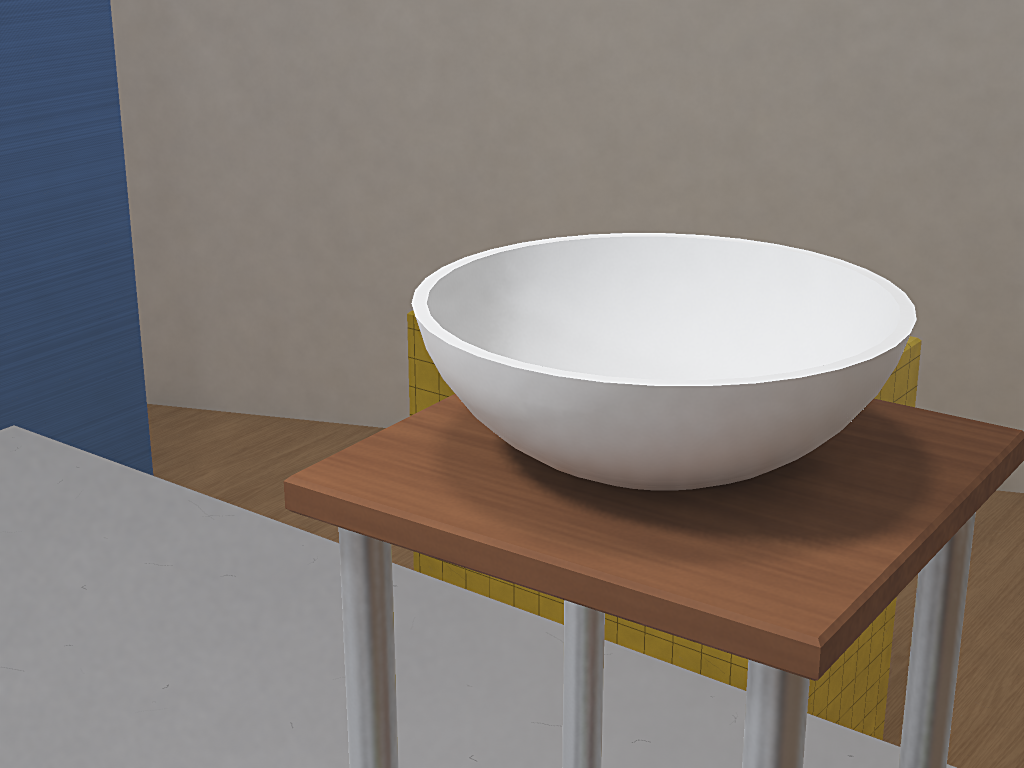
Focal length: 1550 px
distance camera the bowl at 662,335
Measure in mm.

354

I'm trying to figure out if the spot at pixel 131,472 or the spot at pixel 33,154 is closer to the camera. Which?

spot at pixel 131,472

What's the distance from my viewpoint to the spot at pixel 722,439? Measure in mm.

275

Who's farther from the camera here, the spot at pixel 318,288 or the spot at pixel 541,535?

spot at pixel 318,288

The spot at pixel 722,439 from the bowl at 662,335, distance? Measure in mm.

82

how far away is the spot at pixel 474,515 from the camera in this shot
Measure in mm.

293

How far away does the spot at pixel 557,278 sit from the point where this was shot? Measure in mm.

353

